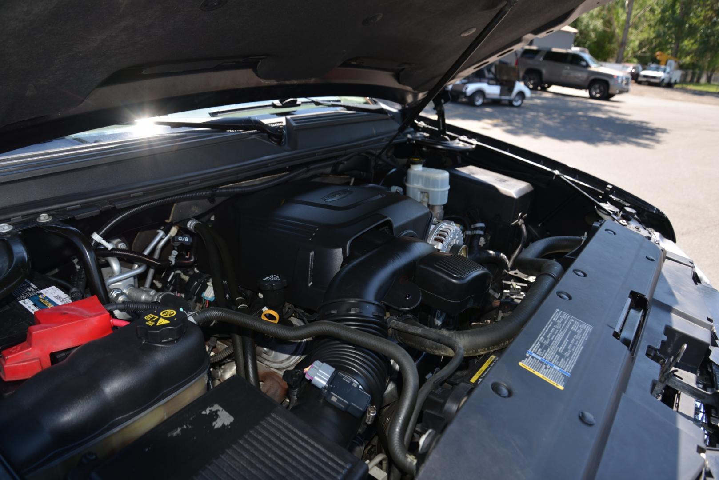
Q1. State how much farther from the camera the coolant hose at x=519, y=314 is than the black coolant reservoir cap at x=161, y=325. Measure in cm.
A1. 19.1 centimetres

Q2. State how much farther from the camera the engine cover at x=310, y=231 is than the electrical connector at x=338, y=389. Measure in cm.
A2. 30.1 centimetres

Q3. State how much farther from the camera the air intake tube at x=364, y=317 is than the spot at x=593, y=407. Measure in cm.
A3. 18.8 centimetres

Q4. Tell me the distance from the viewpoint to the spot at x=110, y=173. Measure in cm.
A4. 111.1 centimetres

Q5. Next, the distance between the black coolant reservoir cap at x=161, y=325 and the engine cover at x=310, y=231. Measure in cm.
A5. 41.1 centimetres

